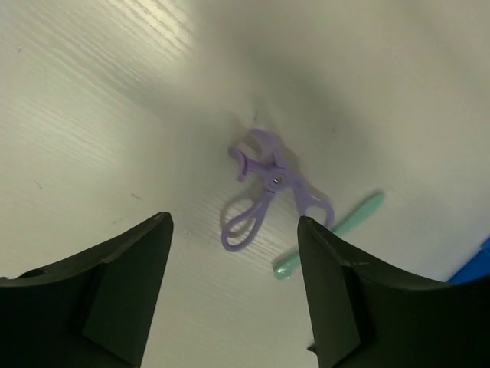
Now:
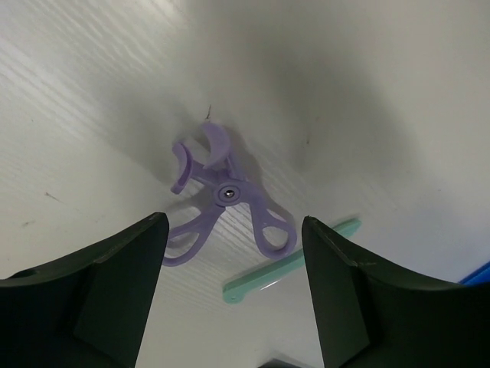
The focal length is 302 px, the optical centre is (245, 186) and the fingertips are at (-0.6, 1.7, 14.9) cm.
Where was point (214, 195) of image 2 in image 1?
[266, 182]
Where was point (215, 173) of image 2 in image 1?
[265, 164]
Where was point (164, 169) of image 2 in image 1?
[224, 168]
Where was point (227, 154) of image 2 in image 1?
[273, 150]
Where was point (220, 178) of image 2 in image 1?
[269, 167]
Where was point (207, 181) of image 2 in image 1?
[259, 171]
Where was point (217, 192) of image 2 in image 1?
[267, 180]
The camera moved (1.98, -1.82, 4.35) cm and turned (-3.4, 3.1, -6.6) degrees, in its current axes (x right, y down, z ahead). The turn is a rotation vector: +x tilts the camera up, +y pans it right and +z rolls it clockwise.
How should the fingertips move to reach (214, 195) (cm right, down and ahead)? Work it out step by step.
In image 1: (266, 182)
Lens distortion: small
Without the rotation = (266, 182) rotated by (3.4, -3.1, 6.6) degrees = (251, 166)
Disparity in x = 251 - 214 = 37 px
Pixels from centre = 251 - 245 = 6 px
Depth = (focal length × move right - pixels from centre × move ahead) / disparity = (302 × 1.98 - 6 × 4.35) / 37 = (597.96 - 26.1) / 37 = 571.86 / 37 = 15.5 cm
Right of the camera = (x - centre x) × depth / focal length = (214 - 245) × 15.5 / 302 = -1.6 cm
Down from the camera = (y - centre y) × depth / focal length = (195 - 186) × 15.5 / 302 = 0.5 cm
Offset = (right, down, depth) - fingertips = (-1.6, 0.5, 15.5) - (-0.6, 1.7, 14.9) = (-1.0, -1.2, 0.6) cm
Between the fingers? maybe
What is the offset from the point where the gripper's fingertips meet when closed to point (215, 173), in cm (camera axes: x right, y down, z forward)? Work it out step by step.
In image 1: (265, 164)
Lens distortion: small
Without the rotation = (265, 164) rotated by (3.4, -3.1, 6.6) degrees = (252, 148)
Disparity in x = 252 - 215 = 37 px
Pixels from centre = 252 - 245 = 7 px
Depth = (focal length × move right - pixels from centre × move ahead) / disparity = (302 × 1.98 - 7 × 4.35) / 37 = (597.96 - 30.45) / 37 = 567.51 / 37 = 15.3 cm
Right of the camera = (x - centre x) × depth / focal length = (215 - 245) × 15.3 / 302 = -1.5 cm
Down from the camera = (y - centre y) × depth / focal length = (173 - 186) × 15.3 / 302 = -0.7 cm
Offset = (right, down, depth) - fingertips = (-1.5, -0.7, 15.3) - (-0.6, 1.7, 14.9) = (-0.9, -2.4, 0.4) cm
Between the fingers? no
